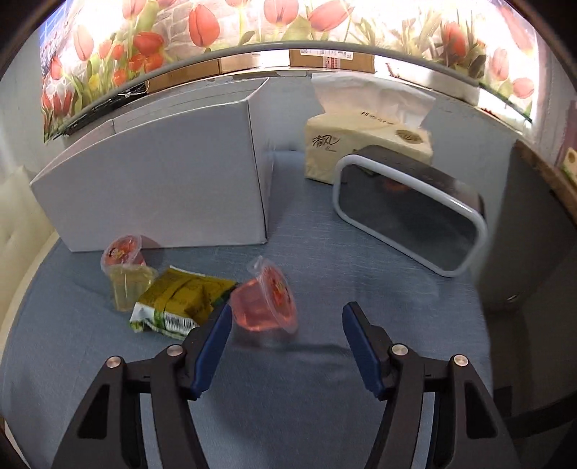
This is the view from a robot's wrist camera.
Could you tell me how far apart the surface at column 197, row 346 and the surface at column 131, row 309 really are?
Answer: 0.105 m
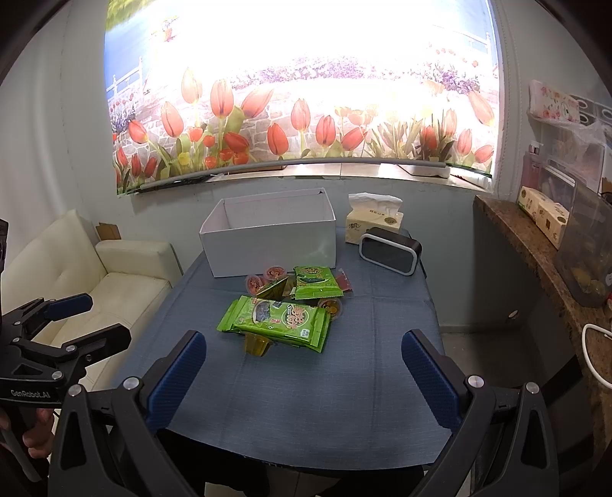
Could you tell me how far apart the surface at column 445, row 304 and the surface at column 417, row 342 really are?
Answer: 0.995 m
